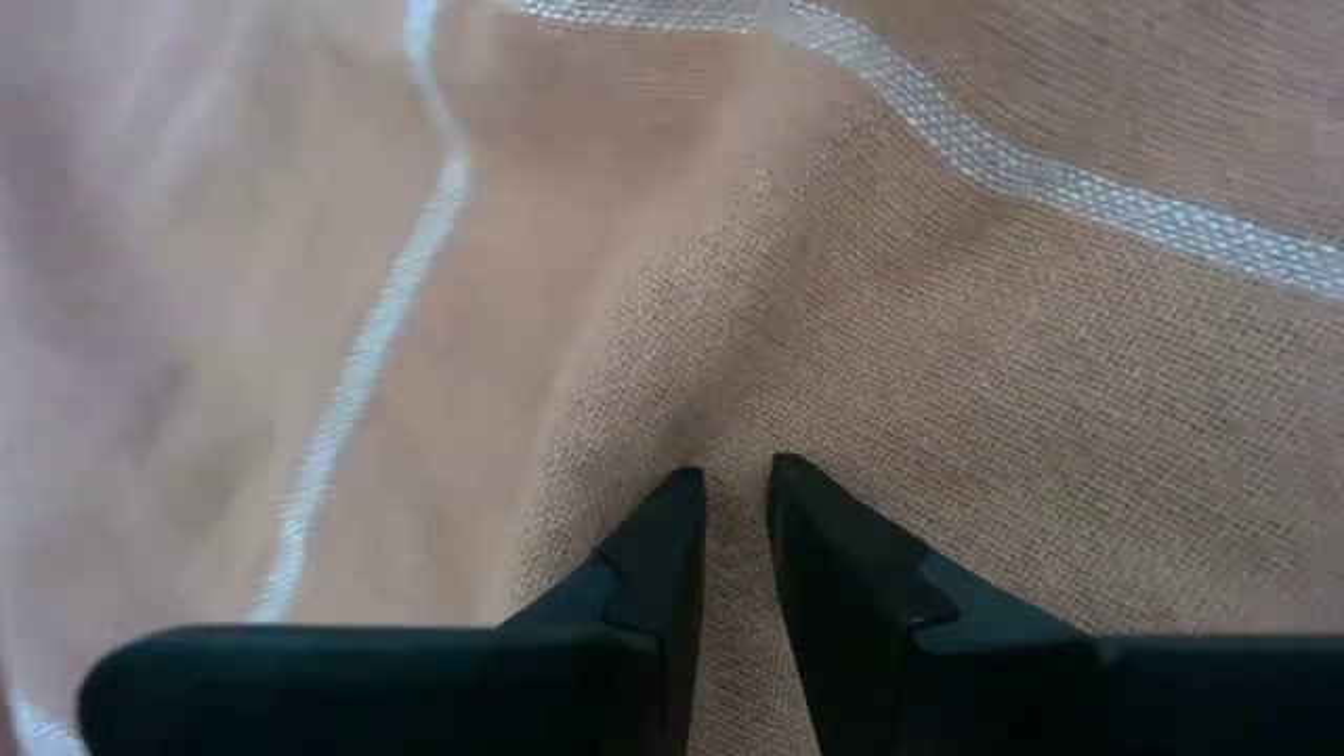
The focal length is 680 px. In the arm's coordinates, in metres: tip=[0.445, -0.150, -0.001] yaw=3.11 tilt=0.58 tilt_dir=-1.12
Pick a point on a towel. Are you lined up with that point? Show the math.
Towel: pixel (731, 429)
Going straight down, the gripper lands at: (740, 502)
Error right in the image: about 0.001 m
Error up in the image: about 0.011 m
Image right, in the arm's axes = (cos(yaw), sin(yaw)) = (cos(3.11), sin(3.11)) = (-1.000, 0.032)
Image up, in the arm's axes = (-sin(yaw), cos(yaw)) = (-0.032, -1.000)
Move = error right * image right + error up * image up = 0.001 * (-1.000, 0.032) + 0.011 * (-0.032, -1.000) = (-0.001, -0.011) m
New position = tip + move = (0.445, -0.150) + (-0.001, -0.011) = (0.444, -0.161) m
Distance to move = sqrt((-0.001)^2 + (-0.011)^2) = 0.011 m
Lined up (within 0.02 m)? 0.011 < 0.02, so yes
